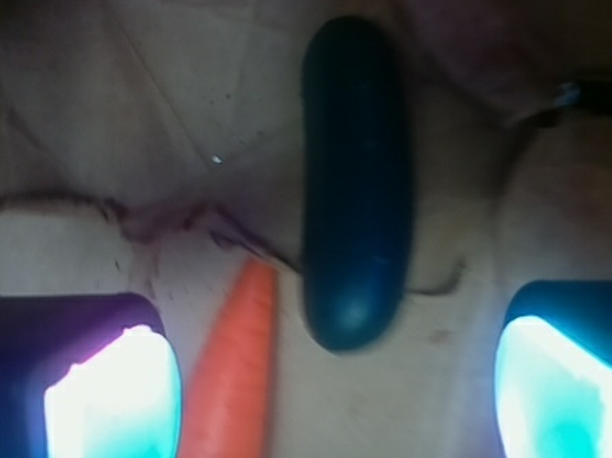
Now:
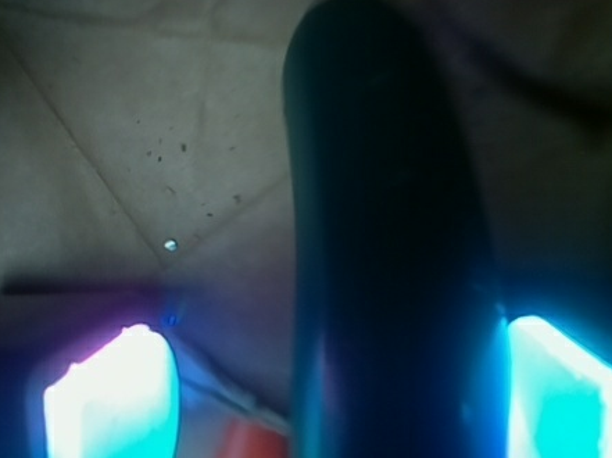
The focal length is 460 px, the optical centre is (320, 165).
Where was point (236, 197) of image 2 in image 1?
[259, 133]
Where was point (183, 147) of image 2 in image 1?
[228, 96]
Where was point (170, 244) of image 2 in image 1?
[215, 159]
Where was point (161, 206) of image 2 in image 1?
[211, 132]
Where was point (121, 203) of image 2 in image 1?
[185, 128]
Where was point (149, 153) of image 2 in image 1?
[205, 96]
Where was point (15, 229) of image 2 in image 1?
[113, 140]
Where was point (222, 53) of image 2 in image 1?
[260, 34]
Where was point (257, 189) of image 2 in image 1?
[275, 127]
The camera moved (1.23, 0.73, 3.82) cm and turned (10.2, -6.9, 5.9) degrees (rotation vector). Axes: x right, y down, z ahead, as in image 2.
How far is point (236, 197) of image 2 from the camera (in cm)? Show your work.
Same point in image 1: (259, 133)
Lens distortion: small
Without the rotation = (259, 133) rotated by (-10.2, 6.9, -5.9) degrees = (316, 219)
Parallax in x = 316 - 236 = 80 px
Pixels from centre = 316 - 320 = -4 px
Depth = (focal length × move right - pixels from centre × move ahead) / parallax = (460 × 1.23 - (-4) × 3.82) / 80 = (565.8 - (-15.28)) / 80 = 581.08 / 80 = 7.3 cm
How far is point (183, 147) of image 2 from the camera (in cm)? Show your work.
Same point in image 1: (228, 96)
Lens distortion: small
Without the rotation = (228, 96) rotated by (-10.2, 6.9, -5.9) degrees = (283, 186)
Parallax in x = 283 - 183 = 100 px
Pixels from centre = 283 - 320 = -37 px
Depth = (focal length × move right - pixels from centre × move ahead) / parallax = (460 × 1.23 - (-37) × 3.82) / 100 = (565.8 - (-141.34)) / 100 = 707.14 / 100 = 7.1 cm
